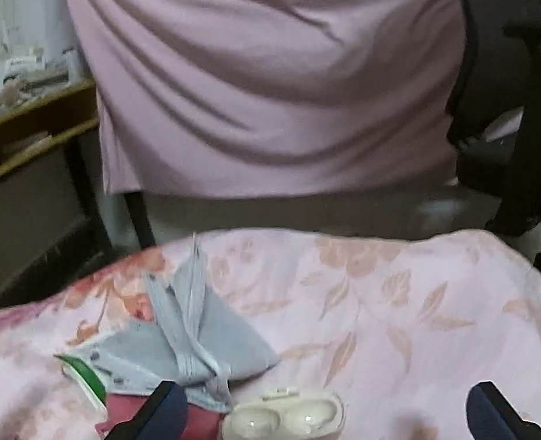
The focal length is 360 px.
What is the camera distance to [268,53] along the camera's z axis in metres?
0.86

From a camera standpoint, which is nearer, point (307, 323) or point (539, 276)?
point (307, 323)

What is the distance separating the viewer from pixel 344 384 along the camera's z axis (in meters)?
0.16

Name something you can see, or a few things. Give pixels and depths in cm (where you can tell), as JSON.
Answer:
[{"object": "flowered cloth", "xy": [385, 314], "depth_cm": 18.3}, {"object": "carton", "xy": [86, 375], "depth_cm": 16.3}, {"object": "clear plastic blister tray", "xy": [284, 422]}, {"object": "hanging pink sheet", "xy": [269, 47], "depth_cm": 85.3}, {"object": "grey paper", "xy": [194, 343], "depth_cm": 14.2}]

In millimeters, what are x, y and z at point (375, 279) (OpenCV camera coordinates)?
(62, 35, 203)

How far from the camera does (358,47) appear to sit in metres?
0.79

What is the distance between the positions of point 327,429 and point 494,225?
1.373 feet

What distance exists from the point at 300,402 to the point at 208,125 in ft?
3.04

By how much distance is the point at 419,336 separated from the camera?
0.16m

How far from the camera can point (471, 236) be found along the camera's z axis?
23.2 centimetres

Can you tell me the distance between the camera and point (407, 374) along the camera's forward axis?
0.15 m

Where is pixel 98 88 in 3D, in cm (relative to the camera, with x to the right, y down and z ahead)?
(-56.0, -44.2, 100.8)

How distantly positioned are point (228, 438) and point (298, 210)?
100.1 cm

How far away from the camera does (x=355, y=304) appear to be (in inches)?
7.68

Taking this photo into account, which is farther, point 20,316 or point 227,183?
point 227,183

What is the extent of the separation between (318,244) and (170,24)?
3.056ft

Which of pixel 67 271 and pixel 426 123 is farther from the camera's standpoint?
pixel 67 271

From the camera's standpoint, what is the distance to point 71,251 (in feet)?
4.28
